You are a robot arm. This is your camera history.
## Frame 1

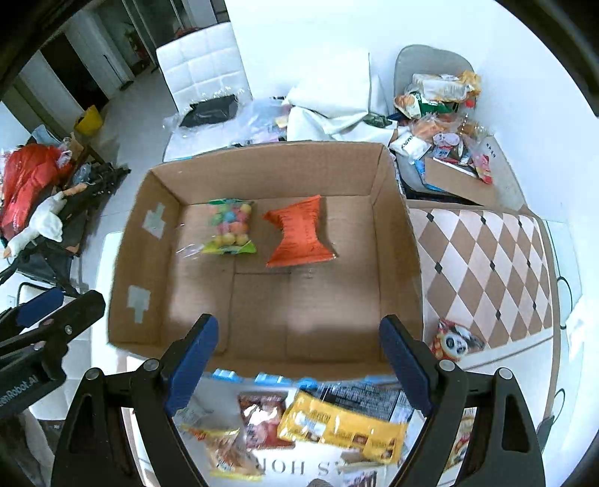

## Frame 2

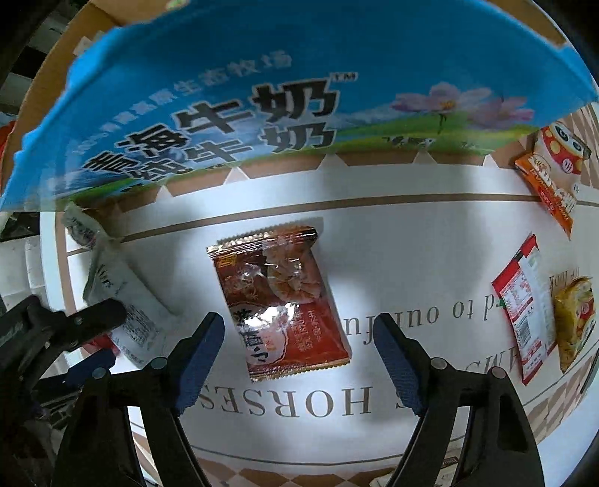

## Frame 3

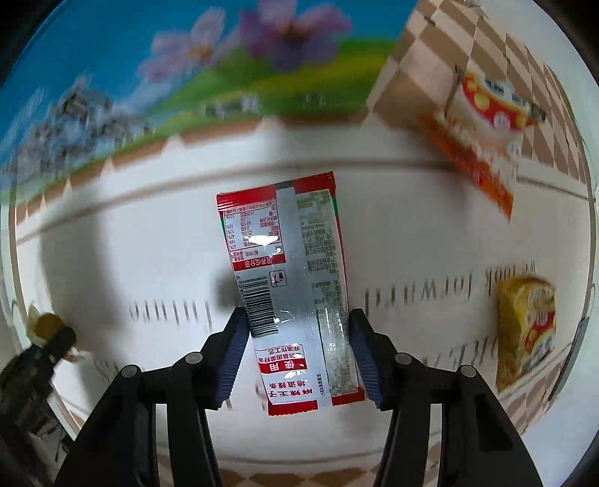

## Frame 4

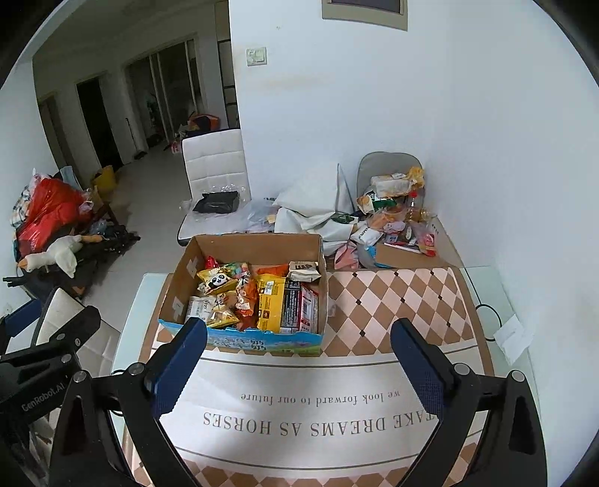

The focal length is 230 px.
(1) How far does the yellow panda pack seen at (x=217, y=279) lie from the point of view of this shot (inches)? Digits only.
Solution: 19.5
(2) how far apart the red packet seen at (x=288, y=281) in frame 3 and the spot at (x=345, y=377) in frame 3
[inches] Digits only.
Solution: 2.6
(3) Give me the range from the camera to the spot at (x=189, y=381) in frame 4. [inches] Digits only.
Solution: 16.0
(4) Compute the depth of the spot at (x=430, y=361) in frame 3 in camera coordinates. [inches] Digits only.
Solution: 4.9
